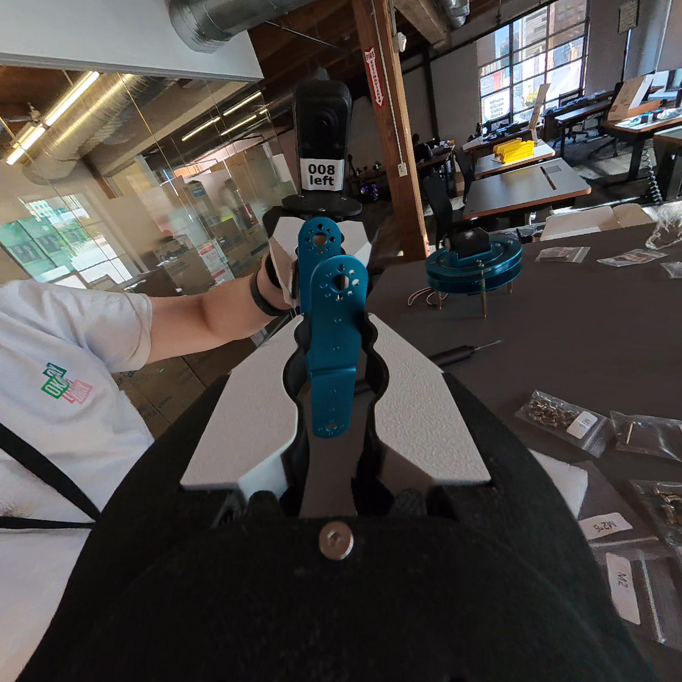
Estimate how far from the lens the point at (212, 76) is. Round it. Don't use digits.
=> Two hundred seventy-three centimetres.
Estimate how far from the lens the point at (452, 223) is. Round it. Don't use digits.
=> Two hundred seventy-four centimetres.
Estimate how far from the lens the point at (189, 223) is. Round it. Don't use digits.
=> Two hundred fifty-six centimetres.
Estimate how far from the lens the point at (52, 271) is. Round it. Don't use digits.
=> One hundred eighty-three centimetres.
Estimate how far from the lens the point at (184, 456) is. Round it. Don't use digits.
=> Seven centimetres.
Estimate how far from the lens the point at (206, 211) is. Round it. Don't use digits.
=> Two hundred seventy-two centimetres.
